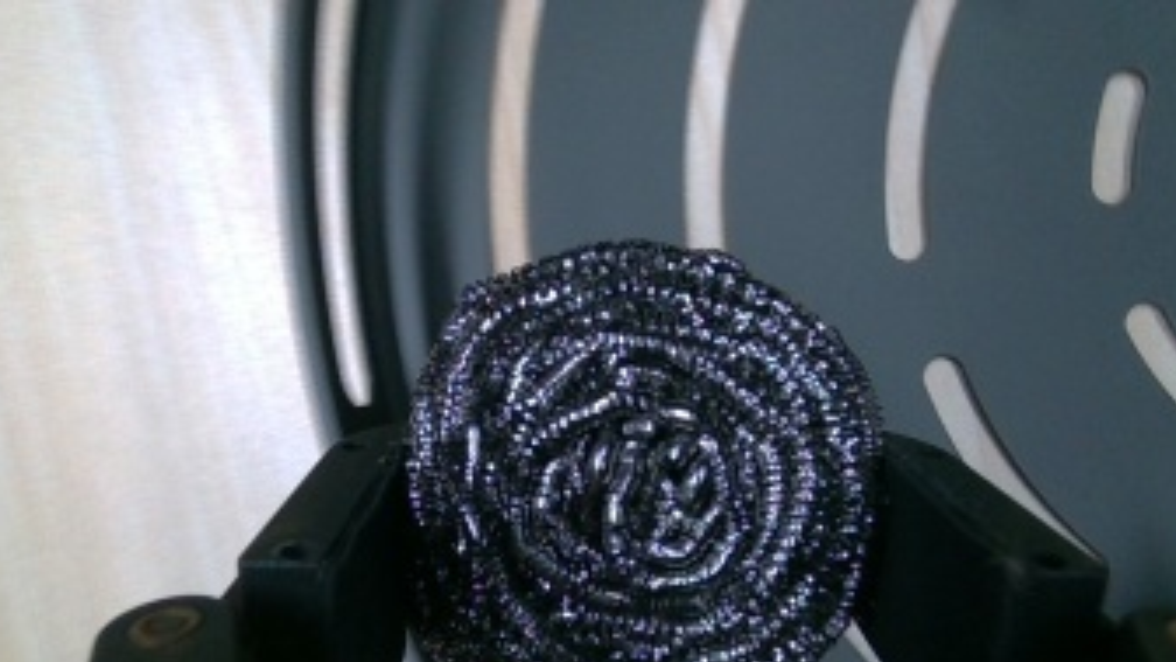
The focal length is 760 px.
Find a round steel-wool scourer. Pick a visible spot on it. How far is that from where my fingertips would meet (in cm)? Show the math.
Where the fingertips would meet: at (615, 464), depth ≈ 11.2 cm
Round steel-wool scourer: at (645, 422), depth ≈ 7.3 cm
Ahead = object depth - fingertip depth = 7.3 - 11.2 = -3.9 cm
Right of the fingertips ≈ 0.0 cm
Down from the fingertips ≈ -0.6 cm
Straight-line distance = √(ahead² + right² + down²) = √((-3.9)² + 0.0² + (-0.6)²) = 3.9 cm
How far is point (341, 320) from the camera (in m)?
0.162
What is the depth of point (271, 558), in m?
0.065
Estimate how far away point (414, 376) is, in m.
0.159
